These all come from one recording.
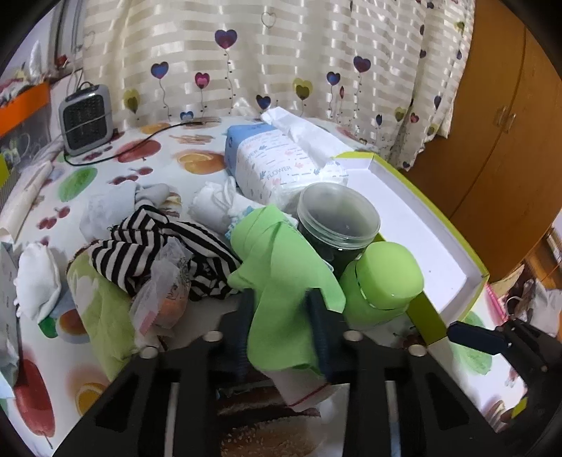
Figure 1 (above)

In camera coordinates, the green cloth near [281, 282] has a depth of 4.3 inches.
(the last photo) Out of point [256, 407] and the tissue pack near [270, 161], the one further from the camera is the tissue pack near [270, 161].
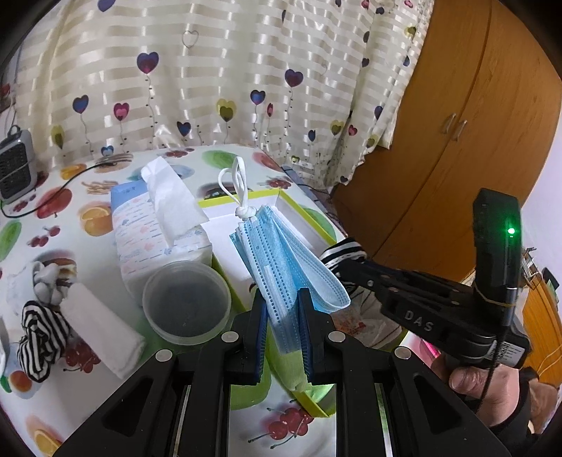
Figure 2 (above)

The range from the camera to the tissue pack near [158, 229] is 6.6 inches.
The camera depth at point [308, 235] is 12.5 inches.
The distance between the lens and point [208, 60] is 15.7 inches.
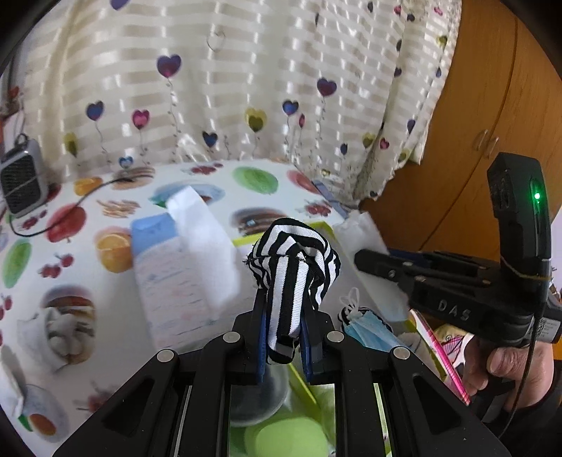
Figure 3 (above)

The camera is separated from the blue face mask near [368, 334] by 6.4 inches.
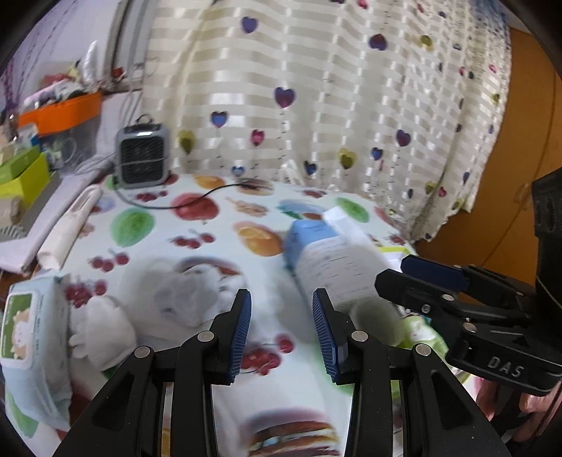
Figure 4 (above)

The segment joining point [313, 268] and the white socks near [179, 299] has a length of 6.1 inches.
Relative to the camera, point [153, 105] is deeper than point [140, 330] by 7.7 inches.
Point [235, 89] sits 17.6 inches from the camera.
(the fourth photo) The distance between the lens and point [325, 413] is 6.6 inches.
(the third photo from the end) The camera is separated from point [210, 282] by 6.4 inches.
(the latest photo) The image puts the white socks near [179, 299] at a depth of 7.7 inches.
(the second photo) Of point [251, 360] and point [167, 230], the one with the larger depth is point [167, 230].
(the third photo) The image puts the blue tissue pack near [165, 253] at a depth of 6.3 inches.
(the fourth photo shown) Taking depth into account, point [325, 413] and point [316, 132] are 25.3 inches apart.
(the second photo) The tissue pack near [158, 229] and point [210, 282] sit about 2.6 inches from each other.
